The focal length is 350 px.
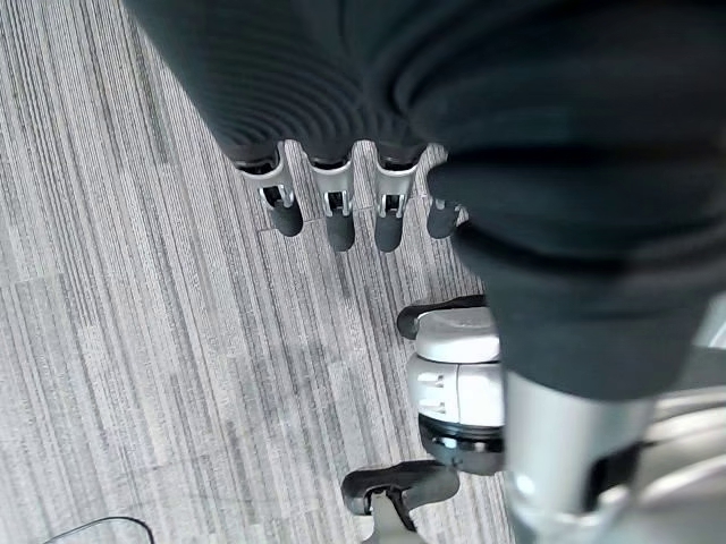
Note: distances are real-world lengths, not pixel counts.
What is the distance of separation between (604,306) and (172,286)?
57.9cm

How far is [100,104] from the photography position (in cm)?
51.7

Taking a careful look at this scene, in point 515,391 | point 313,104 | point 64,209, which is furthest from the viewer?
point 64,209

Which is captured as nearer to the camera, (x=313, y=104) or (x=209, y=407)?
(x=313, y=104)

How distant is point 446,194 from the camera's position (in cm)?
7.9

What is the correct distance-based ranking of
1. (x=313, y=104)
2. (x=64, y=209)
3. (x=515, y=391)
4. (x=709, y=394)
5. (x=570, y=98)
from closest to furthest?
(x=570, y=98), (x=313, y=104), (x=515, y=391), (x=709, y=394), (x=64, y=209)

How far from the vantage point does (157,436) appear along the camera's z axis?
549mm

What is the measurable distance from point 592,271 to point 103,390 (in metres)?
0.67

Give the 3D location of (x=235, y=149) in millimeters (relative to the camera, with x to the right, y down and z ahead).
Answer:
(-39, -41, 102)

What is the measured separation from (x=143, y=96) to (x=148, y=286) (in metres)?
0.27

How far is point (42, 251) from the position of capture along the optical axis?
1.734 ft

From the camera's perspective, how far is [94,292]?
0.53 metres

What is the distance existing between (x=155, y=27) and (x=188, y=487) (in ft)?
2.15

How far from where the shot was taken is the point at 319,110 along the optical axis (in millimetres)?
79

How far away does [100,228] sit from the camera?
0.53 metres

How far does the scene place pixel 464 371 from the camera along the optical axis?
0.744ft

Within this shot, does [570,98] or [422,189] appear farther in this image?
[422,189]

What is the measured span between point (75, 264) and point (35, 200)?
0.11 meters

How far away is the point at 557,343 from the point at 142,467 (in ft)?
2.20

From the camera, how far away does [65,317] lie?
21.04 inches

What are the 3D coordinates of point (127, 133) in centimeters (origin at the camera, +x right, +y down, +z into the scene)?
(-35.4, -23.1, 52.0)

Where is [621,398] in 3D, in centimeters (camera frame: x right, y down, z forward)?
(5.4, 2.3, 7.7)

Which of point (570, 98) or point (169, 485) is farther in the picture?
point (169, 485)
